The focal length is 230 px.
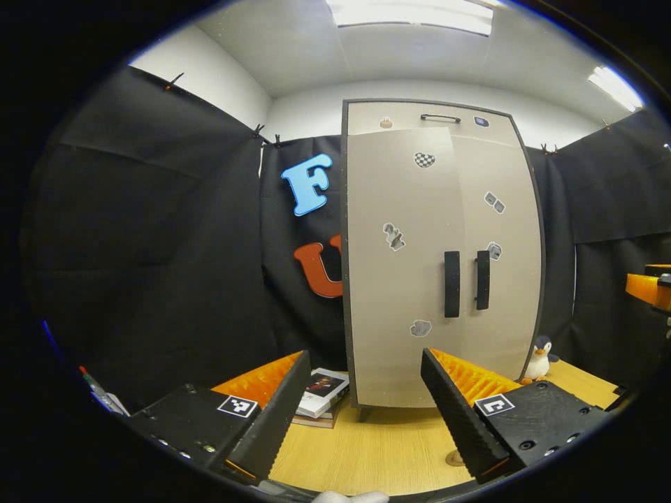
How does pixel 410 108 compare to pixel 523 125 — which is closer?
pixel 410 108

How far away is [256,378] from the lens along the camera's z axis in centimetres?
10.1

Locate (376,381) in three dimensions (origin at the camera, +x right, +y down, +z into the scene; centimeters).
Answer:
(8.5, 35.4, 45.5)

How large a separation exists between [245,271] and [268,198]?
0.412 m

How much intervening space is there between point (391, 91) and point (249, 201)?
1457 millimetres

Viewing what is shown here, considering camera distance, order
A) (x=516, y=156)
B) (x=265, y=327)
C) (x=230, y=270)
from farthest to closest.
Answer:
(x=265, y=327) > (x=230, y=270) > (x=516, y=156)

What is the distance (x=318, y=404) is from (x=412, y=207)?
2.234 ft

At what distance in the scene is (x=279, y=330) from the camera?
1079 mm

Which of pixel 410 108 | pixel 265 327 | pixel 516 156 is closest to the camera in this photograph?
pixel 516 156

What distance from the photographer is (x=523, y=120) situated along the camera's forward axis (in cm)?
105.1

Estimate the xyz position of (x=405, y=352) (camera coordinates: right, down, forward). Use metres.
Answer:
(0.146, 0.252, 0.433)

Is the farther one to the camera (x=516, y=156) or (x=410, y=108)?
(x=410, y=108)

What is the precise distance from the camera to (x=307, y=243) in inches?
42.28

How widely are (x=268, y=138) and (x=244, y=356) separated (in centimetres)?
121.6

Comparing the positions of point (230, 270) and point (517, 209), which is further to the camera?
point (230, 270)

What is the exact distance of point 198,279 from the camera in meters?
0.693

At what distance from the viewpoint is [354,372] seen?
1.561ft

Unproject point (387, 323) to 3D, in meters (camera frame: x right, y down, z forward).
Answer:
(0.104, 0.172, 0.441)

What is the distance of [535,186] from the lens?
14.45 inches

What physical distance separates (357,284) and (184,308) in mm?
609

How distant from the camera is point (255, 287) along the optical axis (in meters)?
0.968

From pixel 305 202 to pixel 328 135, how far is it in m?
0.425

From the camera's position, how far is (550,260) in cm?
74.0
